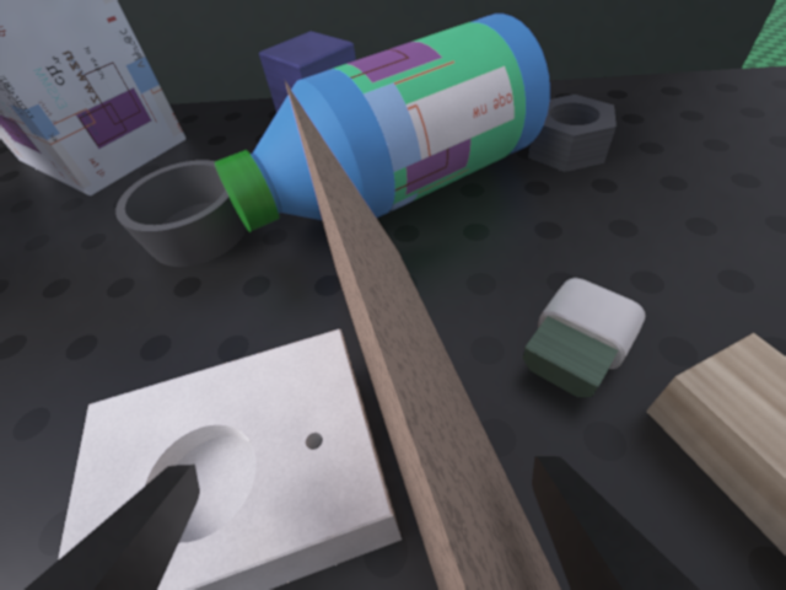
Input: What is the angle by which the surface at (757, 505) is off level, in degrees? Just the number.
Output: 90
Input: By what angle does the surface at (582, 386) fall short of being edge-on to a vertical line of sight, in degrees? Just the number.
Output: 1
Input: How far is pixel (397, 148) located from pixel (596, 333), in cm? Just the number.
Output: 10.0
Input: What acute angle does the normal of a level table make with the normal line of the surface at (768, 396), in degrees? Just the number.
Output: 0
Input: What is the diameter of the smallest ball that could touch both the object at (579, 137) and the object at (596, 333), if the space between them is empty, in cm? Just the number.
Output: 9.0
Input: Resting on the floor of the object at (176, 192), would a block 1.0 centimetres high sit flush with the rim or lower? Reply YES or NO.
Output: YES.
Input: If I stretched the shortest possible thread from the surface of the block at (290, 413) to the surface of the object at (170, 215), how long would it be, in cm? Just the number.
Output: 7.9
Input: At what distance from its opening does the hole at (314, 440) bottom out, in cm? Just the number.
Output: 0.9
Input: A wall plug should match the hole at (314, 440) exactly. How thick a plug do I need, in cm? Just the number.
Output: 0.5
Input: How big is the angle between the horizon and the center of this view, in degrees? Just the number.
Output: 49
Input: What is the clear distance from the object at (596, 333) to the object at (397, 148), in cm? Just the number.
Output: 7.2
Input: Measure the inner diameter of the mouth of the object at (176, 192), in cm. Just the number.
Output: 4.7
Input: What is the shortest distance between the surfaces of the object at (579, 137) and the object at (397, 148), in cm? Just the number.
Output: 0.5
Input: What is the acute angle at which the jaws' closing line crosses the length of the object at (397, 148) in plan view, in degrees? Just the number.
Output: 32
